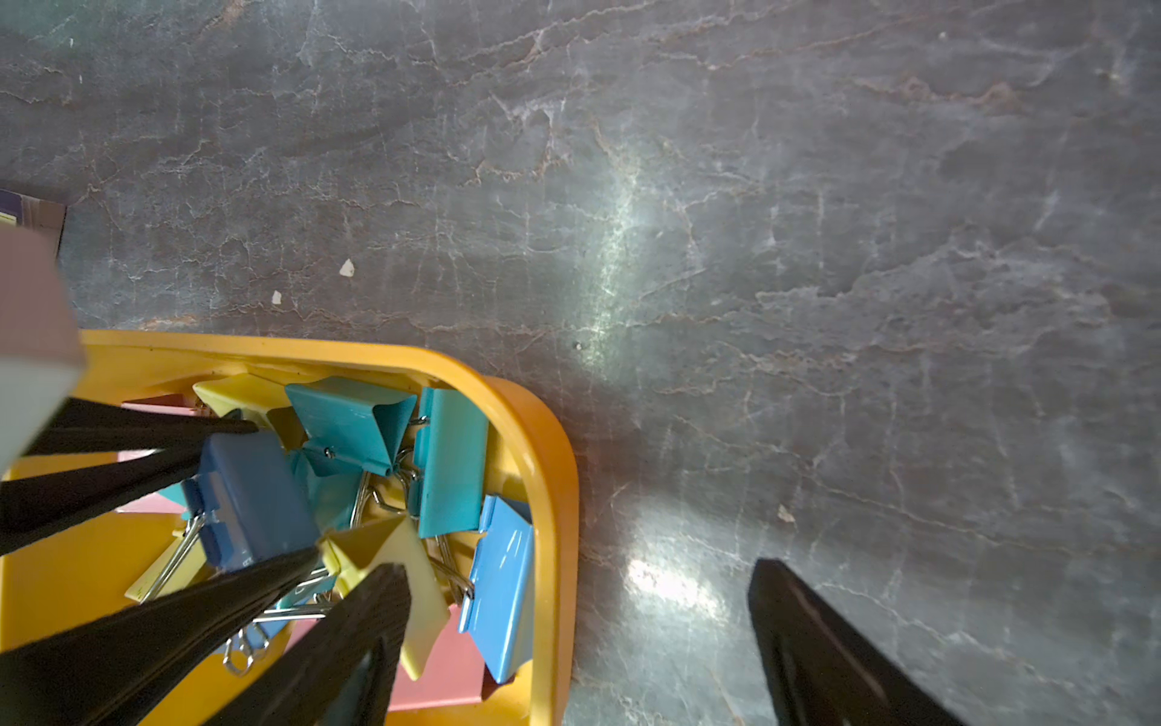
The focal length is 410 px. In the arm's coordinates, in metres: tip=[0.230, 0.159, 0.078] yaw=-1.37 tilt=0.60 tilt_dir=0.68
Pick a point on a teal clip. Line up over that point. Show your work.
Teal clip: at (445, 503)
Going straight down, the gripper lands at: (628, 506)
Offset right in the picture ≈ -0.064 m
Offset up in the picture ≈ 0.004 m
Picture right, in the arm's axes = (cos(yaw), sin(yaw)) = (cos(-1.37), sin(-1.37)) = (0.199, -0.980)
Picture up, in the arm's axes = (-sin(yaw), cos(yaw)) = (0.980, 0.199)
Move = offset right * picture right + offset up * picture up = -0.064 * (0.199, -0.980) + 0.004 * (0.980, 0.199) = (-0.009, 0.064) m
Goal = tip + move = (0.230, 0.159) + (-0.009, 0.064) = (0.221, 0.223) m
Distance to move = sqrt((-0.009)^2 + 0.064^2) = 0.065 m
Lined up before the move (within 0.02 m)? 0.065 >= 0.02, so no
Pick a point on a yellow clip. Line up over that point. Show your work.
Yellow clip: at (243, 391)
Going straight down, the gripper lands at: (628, 506)
Offset right in the picture ≈ -0.175 m
Offset up in the picture ≈ 0.041 m
Picture right, in the arm's axes = (cos(yaw), sin(yaw)) = (cos(-1.37), sin(-1.37)) = (0.199, -0.980)
Picture up, in the arm's axes = (-sin(yaw), cos(yaw)) = (0.980, 0.199)
Move = offset right * picture right + offset up * picture up = -0.175 * (0.199, -0.980) + 0.041 * (0.980, 0.199) = (0.005, 0.180) m
Goal = tip + move = (0.230, 0.159) + (0.005, 0.180) = (0.235, 0.339) m
Distance to move = sqrt(0.005^2 + 0.180^2) = 0.180 m
Lined up before the move (within 0.02 m)? 0.180 >= 0.02, so no
